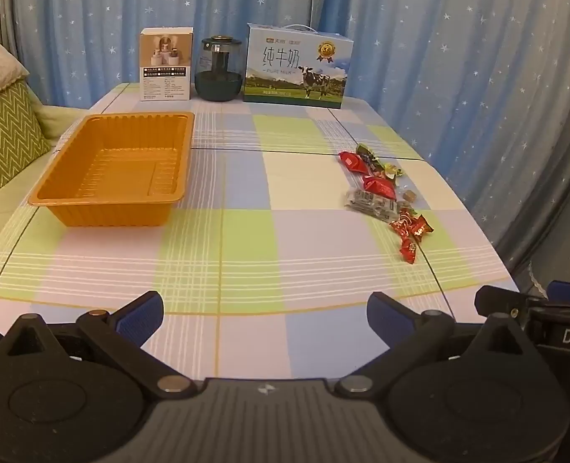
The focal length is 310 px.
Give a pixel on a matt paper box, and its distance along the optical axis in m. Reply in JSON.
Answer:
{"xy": [166, 65], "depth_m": 0.648}

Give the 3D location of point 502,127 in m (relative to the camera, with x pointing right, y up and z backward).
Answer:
(0.861, 0.392, -0.952)

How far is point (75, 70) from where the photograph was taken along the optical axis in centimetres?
100.1

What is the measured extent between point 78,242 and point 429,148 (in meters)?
1.112

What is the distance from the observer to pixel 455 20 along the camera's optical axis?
0.720m

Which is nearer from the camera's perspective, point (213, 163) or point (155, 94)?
point (213, 163)

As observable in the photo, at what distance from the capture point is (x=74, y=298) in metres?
0.287

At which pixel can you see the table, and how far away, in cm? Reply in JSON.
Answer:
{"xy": [257, 205], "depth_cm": 45.7}

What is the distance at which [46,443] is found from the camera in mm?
33

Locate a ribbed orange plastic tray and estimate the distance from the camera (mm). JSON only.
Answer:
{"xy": [115, 167], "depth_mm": 469}

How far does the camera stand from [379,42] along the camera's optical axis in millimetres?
840

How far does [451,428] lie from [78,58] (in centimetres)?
151.0

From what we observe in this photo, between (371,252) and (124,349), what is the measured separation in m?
0.385

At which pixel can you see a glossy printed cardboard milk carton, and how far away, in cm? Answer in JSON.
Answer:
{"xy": [297, 65], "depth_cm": 71.4}

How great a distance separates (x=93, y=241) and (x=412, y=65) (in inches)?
39.98

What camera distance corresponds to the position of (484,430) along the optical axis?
1.62 inches

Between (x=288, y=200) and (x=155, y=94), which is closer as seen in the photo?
(x=288, y=200)

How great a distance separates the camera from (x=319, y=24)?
2.733 feet

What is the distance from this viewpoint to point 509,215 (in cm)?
106.5

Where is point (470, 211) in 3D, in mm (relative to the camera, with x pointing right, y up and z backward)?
(822, 82, -1206)

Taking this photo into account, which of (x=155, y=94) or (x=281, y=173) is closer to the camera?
(x=281, y=173)

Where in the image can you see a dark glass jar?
(218, 71)

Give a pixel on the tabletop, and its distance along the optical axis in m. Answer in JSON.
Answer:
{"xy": [257, 255], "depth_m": 0.385}
